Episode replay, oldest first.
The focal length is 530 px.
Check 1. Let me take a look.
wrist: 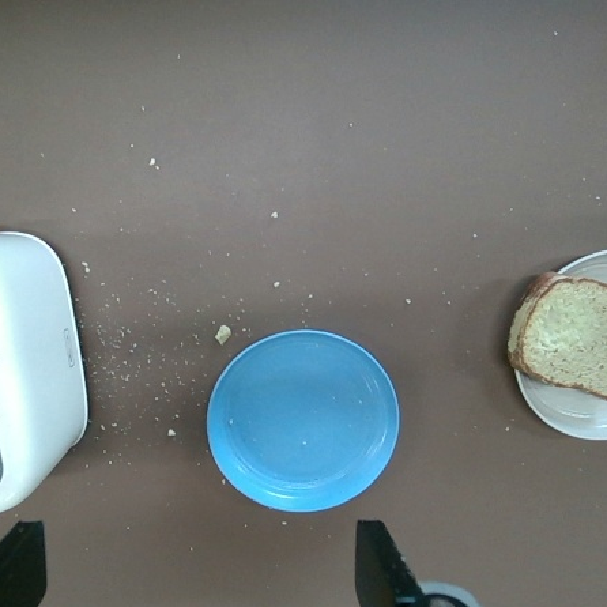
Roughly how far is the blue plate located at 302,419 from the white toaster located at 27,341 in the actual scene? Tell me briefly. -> Roughly 28.9 cm in a straight line.
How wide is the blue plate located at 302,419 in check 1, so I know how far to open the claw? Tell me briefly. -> About 20.0 cm across.
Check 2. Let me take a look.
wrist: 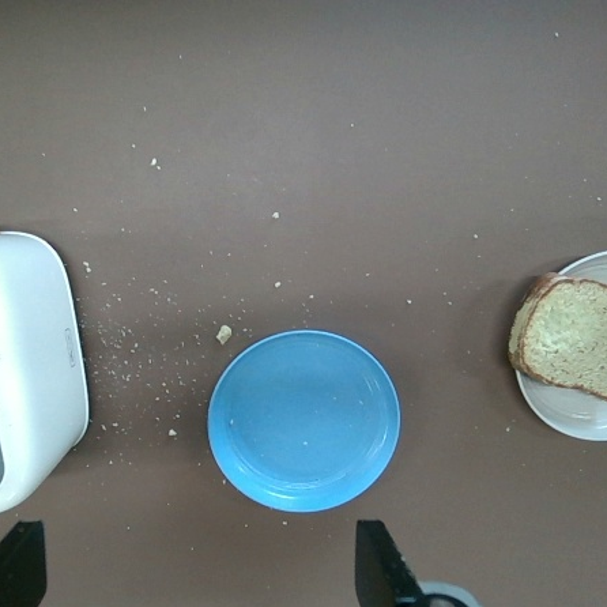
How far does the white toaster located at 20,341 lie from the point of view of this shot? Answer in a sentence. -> That's 40.4 cm.
